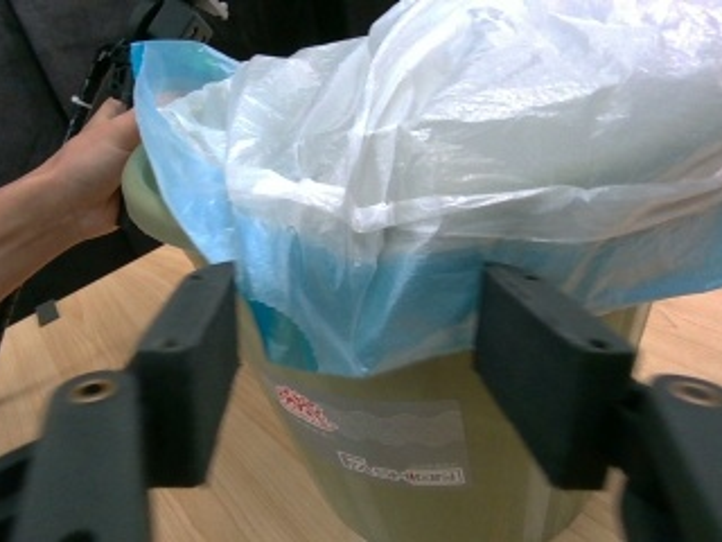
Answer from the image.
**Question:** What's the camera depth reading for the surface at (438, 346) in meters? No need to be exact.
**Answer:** 0.11

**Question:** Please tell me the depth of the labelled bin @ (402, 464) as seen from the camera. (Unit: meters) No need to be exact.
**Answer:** 0.17

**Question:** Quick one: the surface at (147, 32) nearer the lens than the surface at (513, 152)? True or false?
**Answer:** false

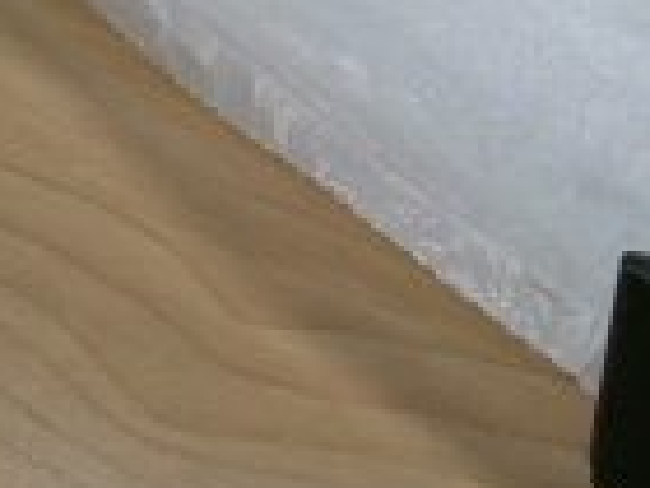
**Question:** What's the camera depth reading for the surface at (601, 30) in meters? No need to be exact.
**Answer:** 0.25

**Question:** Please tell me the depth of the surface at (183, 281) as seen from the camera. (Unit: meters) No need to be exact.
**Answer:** 0.18

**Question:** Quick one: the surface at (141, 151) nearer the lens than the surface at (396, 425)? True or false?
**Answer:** false

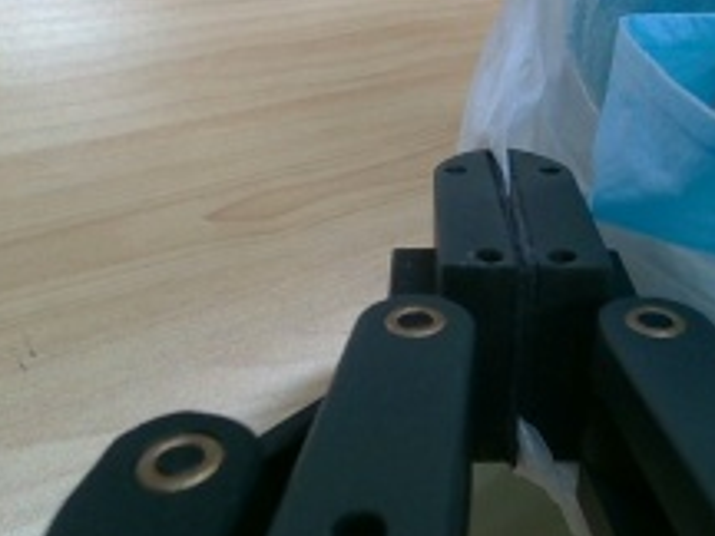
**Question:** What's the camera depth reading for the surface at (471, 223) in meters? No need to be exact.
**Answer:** 0.10

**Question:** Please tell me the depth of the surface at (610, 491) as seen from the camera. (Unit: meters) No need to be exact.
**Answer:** 0.08

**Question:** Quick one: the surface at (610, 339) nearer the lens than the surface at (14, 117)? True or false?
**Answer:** true

